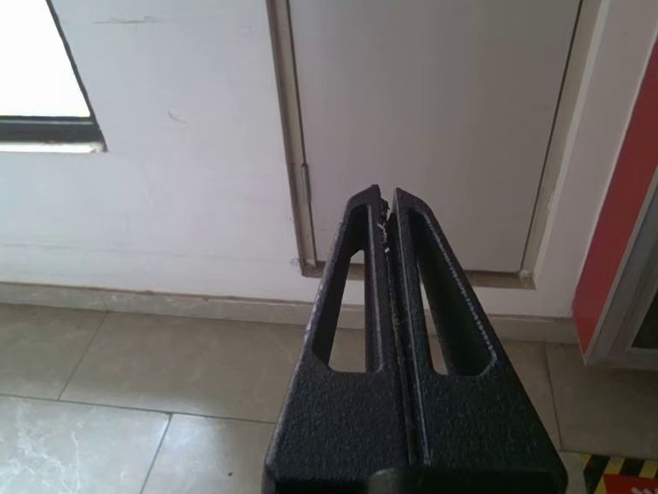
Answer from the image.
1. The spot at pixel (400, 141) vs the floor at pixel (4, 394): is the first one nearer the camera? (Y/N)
Y.
